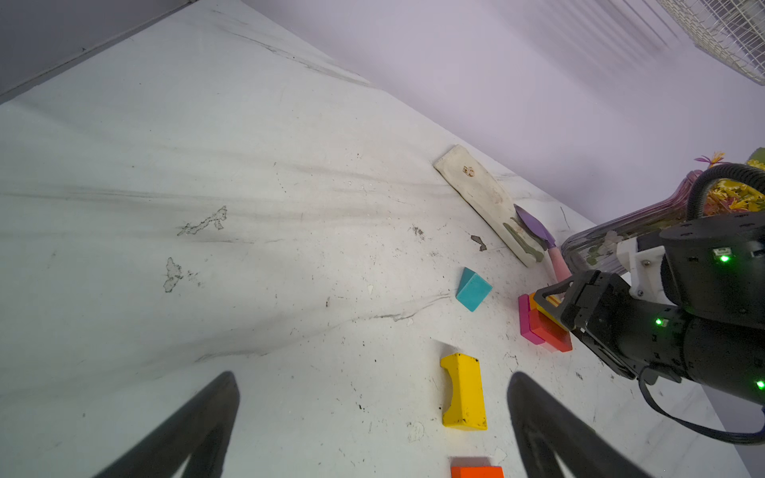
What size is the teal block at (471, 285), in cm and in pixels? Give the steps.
Real size ≈ 4.0 cm
Endpoints: (459, 301), (480, 276)
Size in the image = √((480 − 459)² + (301 − 276)²) = 33 px
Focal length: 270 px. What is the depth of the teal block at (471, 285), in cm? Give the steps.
Depth = focal length × real size / size in the image = 270 × 4.0 / 33 = 32.7 cm
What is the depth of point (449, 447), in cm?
24.9
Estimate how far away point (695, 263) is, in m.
0.197
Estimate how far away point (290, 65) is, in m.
0.442
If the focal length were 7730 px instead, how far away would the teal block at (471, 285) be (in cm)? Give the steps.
Depth = focal length × real size / size in the image = 7730 × 4.0 / 33 = 937.0 cm
